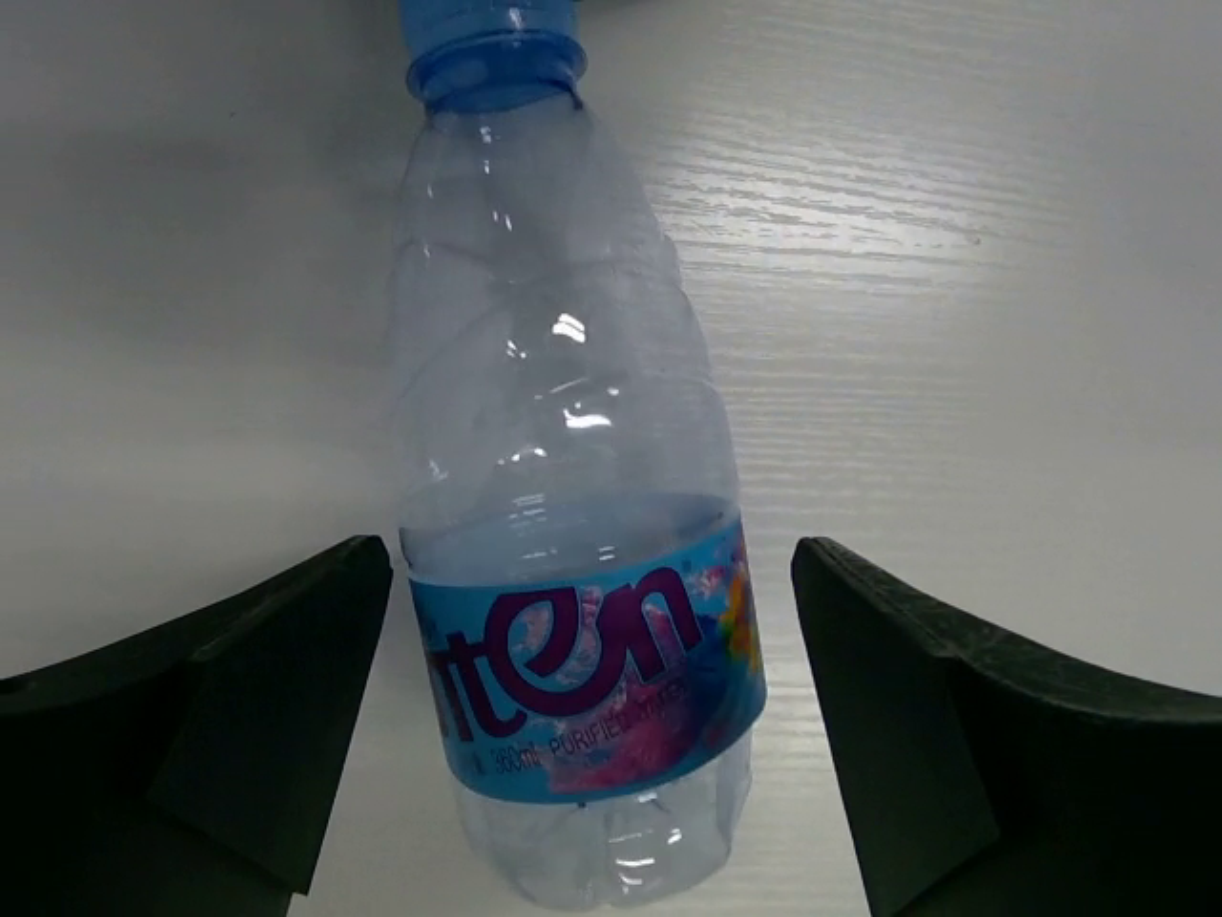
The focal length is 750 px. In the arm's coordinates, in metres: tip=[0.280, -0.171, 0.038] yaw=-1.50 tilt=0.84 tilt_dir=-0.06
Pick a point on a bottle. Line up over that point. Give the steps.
Bottle: pixel (569, 526)
Spot straight below the gripper: (587, 550)
Offset right in the picture ≈ -0.005 m
Offset up in the picture ≈ 0.008 m
Picture right, in the arm's axes = (cos(yaw), sin(yaw)) = (cos(-1.50), sin(-1.50)) = (0.071, -0.997)
Picture up, in the arm's axes = (-sin(yaw), cos(yaw)) = (0.997, 0.071)
Move = offset right * picture right + offset up * picture up = -0.005 * (0.071, -0.997) + 0.008 * (0.997, 0.071) = (0.008, 0.006) m
New position = tip + move = (0.280, -0.171) + (0.008, 0.006) = (0.288, -0.165) m
Length of the move = sqrt(0.008^2 + 0.006^2) = 0.010 m
Already lined up (within 0.02 m)? 0.010 < 0.02, so yes
